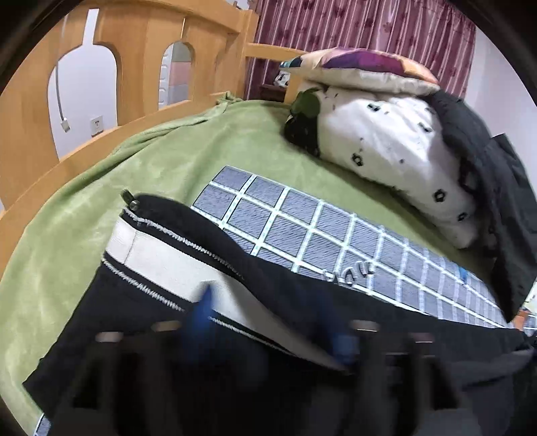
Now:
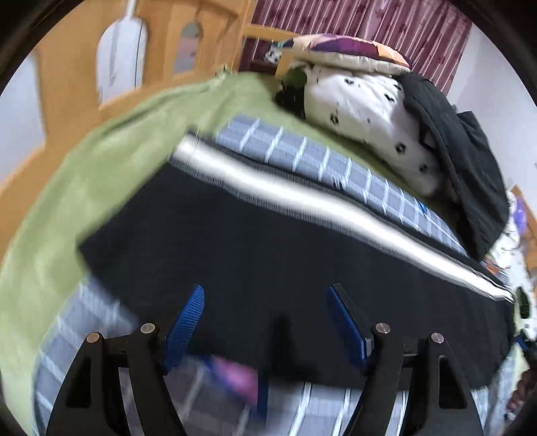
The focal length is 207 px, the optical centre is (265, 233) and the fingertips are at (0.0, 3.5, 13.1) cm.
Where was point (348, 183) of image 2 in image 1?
[378, 270]
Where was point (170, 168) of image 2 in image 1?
[106, 270]
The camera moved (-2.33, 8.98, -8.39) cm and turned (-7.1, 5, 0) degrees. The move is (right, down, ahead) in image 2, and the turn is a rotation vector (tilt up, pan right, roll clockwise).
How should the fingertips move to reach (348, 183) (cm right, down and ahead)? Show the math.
Same point in image 1: (378, 270)
Lens distortion: too large to triangulate
Depth ≈ 30.7 cm
Right of the camera ≈ 13.5 cm
Down from the camera ≈ -8.0 cm
From the fingertips = (right, down, depth) - fingertips = (13.5, -8.0, 30.7) - (0.0, 3.5, 13.1) = (13.5, -11.5, 17.6) cm
Between the fingers? no
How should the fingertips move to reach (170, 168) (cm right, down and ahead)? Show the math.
Same point in image 1: (106, 270)
Lens distortion: too large to triangulate
Depth ≈ 21.7 cm
Right of the camera ≈ -11.2 cm
Down from the camera ≈ -7.7 cm
From the fingertips = (right, down, depth) - fingertips = (-11.2, -7.7, 21.7) - (0.0, 3.5, 13.1) = (-11.2, -11.2, 8.6) cm
Between the fingers? no
